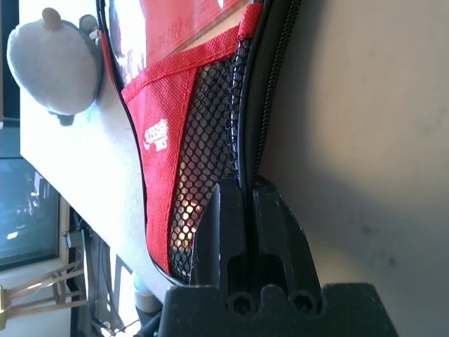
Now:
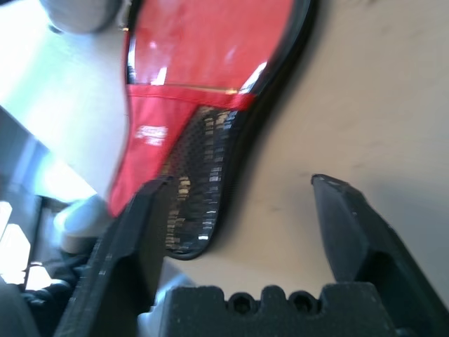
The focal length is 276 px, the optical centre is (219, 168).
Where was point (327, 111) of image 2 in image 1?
[367, 92]
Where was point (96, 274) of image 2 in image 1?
on the gripper
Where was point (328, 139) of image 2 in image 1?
[386, 141]
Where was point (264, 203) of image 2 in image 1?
hidden
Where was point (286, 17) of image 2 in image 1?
out of view
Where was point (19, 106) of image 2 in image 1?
[67, 184]
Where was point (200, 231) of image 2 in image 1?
hidden
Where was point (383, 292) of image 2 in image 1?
on the gripper
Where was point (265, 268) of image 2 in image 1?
out of view
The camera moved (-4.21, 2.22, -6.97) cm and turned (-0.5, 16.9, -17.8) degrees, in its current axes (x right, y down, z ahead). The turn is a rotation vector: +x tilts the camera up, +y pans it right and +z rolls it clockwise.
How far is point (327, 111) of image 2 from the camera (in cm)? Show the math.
In image 1: (367, 92)
Lens distortion: small
Corrected for the turn = (367, 92) rotated by (0.5, -16.9, 17.8) degrees = (289, 130)
Parallax in x = 289 − 327 = -38 px
Pixels from centre = 289 − 219 = 70 px
Depth = (focal length × move right − pixels from centre × move ahead) ÷ parallax = (276 × (-4.21) − 70 × (-6.97)) ÷ (-38) = (-1161.96 − (-487.9)) ÷ (-38) = -674.06 ÷ (-38) = 17.7 cm
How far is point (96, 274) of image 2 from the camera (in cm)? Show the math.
In image 1: it moves with the camera, so can't triangulate
Depth by eye ≈ 6.9 cm
